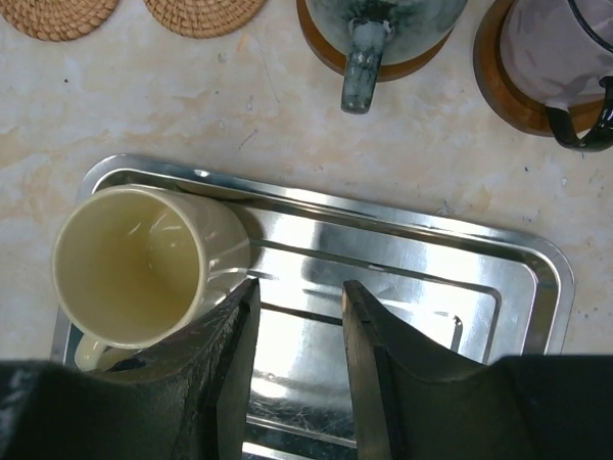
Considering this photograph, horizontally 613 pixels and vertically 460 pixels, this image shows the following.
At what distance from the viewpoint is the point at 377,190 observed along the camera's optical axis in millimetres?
279

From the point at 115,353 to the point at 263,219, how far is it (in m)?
0.124

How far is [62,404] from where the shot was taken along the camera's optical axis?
3.4 cm

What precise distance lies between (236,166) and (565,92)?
8.24 inches

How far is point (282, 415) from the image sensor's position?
0.288 metres

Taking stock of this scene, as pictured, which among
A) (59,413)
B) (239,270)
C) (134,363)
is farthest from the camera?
(239,270)

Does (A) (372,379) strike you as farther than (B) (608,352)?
No

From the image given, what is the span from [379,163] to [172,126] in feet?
0.494

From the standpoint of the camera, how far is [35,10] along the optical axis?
29.0 cm

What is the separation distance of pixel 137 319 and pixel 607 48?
0.263m

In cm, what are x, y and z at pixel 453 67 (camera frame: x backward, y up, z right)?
(-27.1, 11.1, 10.0)

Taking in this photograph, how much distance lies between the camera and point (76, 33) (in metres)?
0.288

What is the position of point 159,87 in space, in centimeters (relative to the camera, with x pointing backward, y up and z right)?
(-28.9, 10.3, -10.6)

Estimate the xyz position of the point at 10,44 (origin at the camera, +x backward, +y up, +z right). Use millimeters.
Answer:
(-297, 137, -219)

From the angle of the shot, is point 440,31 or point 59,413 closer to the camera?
point 59,413

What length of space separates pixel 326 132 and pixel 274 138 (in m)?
0.037

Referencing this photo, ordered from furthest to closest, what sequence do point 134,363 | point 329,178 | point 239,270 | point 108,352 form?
point 329,178, point 239,270, point 108,352, point 134,363

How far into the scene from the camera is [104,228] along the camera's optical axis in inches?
8.46

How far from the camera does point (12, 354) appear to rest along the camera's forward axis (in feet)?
1.002

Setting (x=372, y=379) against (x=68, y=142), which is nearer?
(x=372, y=379)

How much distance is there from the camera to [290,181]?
28.3cm

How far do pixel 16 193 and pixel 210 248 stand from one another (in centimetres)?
20.0

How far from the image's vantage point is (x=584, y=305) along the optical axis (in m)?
0.269
